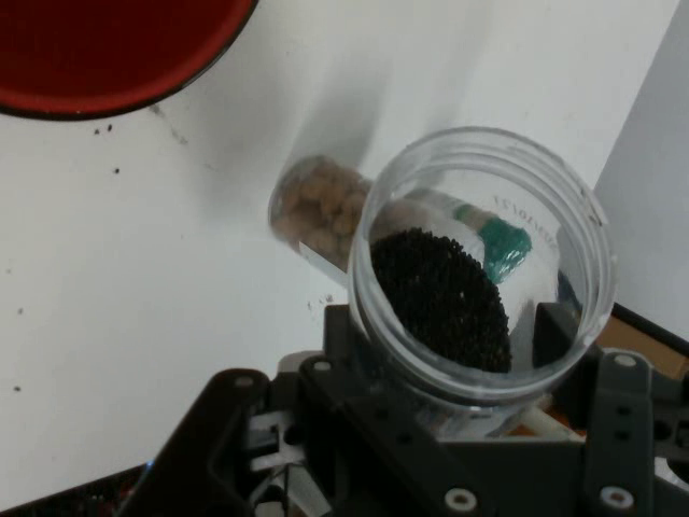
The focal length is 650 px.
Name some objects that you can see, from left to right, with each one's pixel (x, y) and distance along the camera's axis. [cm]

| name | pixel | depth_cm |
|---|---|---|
| red bowl | [65, 59] | 23.6 |
| clear bottle of nuts | [315, 208] | 37.8 |

